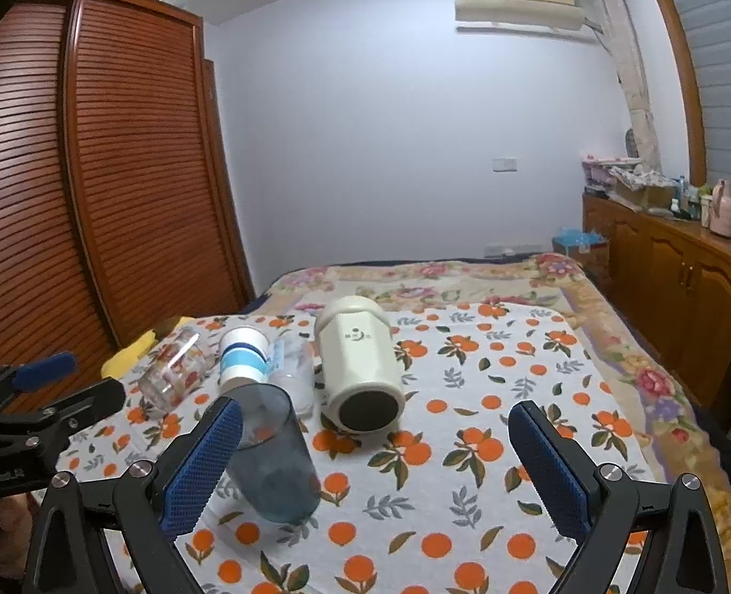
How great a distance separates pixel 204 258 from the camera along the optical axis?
4.020 feet

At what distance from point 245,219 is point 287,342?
2.33 meters

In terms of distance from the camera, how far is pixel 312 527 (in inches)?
8.01

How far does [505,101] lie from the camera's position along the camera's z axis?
68.77 inches

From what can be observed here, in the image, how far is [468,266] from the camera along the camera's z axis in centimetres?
143.6

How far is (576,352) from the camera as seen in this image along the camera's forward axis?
34.6cm

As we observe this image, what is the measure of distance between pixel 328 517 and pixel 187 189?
1.28 m

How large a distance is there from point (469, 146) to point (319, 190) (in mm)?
1080

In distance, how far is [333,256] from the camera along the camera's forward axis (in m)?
2.43

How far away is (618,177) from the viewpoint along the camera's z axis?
130.4cm

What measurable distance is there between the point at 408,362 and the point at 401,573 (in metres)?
0.26

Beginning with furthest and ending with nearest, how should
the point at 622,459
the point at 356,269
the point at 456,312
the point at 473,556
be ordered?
1. the point at 356,269
2. the point at 456,312
3. the point at 622,459
4. the point at 473,556

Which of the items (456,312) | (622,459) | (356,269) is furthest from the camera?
(356,269)

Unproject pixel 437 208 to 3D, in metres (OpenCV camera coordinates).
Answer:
(0.484, -0.606, 2.150)

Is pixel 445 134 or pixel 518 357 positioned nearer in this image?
pixel 518 357

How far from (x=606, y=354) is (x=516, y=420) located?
0.84 m

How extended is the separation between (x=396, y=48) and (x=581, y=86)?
4.269 ft

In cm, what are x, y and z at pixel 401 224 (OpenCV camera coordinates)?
(25.0, -50.2, 224.1)

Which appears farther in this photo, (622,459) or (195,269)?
(195,269)

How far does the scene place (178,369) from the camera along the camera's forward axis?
1.174 ft

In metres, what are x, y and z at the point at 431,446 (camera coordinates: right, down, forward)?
(0.058, 0.134, 0.268)

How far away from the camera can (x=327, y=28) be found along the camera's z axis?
1.72 m

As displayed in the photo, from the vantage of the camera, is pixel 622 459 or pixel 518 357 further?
pixel 518 357
